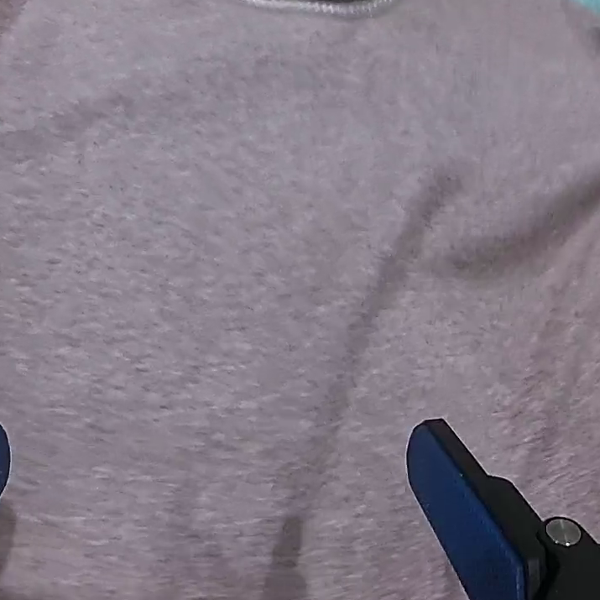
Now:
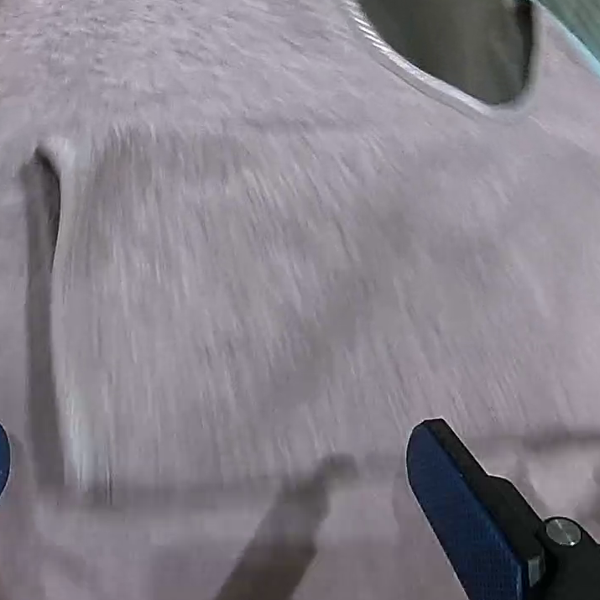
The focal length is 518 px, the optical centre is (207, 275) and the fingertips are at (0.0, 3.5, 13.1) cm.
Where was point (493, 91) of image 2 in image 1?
out of view
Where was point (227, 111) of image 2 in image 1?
[123, 62]
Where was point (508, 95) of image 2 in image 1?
out of view
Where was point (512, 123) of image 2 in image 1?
[373, 10]
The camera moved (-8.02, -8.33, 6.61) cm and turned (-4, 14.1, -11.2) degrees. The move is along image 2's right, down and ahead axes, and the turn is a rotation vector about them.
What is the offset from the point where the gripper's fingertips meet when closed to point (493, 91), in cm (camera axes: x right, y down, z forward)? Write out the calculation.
Match in image 1: out of view, so can't triangulate
Depth: about 20.5 cm
Right of the camera: about 13.4 cm
Down from the camera: about -8.6 cm
From the fingertips = (right, down, depth) - fingertips = (13.4, -8.6, 20.5) - (0.0, 3.5, 13.1) = (13.4, -12.1, 7.4) cm
Is that point where the fingertips would close? no
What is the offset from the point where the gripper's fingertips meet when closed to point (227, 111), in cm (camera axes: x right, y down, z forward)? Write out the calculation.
Match in image 1: (123, 62)
Lens distortion: large, but it mostly cancels out here
Without the rotation = (123, 62) rotated by (4, -14.1, 11.2) degrees = (32, -24)
Parallax in x = 32 - 227 = -195 px
Pixels from centre = 32 - 207 = -175 px
Depth = (focal length * move right - pixels from centre * move ahead) / parallax = (518 * (-8.02) - (-175) * 6.61) / (-195) = (-4154.36 - (-1156.75)) / (-195) = -2997.61 / (-195) = 15.4 cm
Right of the camera: about 0.6 cm
Down from the camera: about -5.0 cm
From the fingertips = (right, down, depth) - fingertips = (0.6, -5.0, 15.4) - (0.0, 3.5, 13.1) = (0.6, -8.5, 2.3) cm
Is that point where the fingertips would close? no
